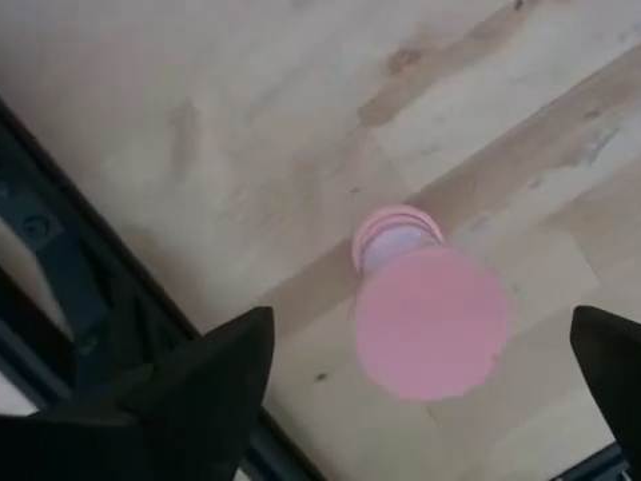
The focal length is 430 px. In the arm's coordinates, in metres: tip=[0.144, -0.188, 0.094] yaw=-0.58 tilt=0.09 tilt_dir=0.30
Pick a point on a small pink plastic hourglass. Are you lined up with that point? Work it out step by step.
Small pink plastic hourglass: pixel (433, 313)
Going straight down, the gripper lands at: (420, 316)
Error right in the picture ≈ 0.003 m
Error up in the picture ≈ 0.001 m
Picture right, in the arm's axes = (cos(yaw), sin(yaw)) = (cos(-0.58), sin(-0.58)) = (0.836, -0.548)
Picture up, in the arm's axes = (-sin(yaw), cos(yaw)) = (0.548, 0.836)
Move = error right · picture right + error up · picture up = 0.003 · (0.836, -0.548) + 0.001 · (0.548, 0.836) = (0.003, -0.001) m
New position = tip + move = (0.144, -0.188) + (0.003, -0.001) = (0.147, -0.189) m
Distance to move = √(0.003² + (-0.001)²) = 0.003 m
Lined up (within 0.02 m)? 0.003 < 0.02, so yes
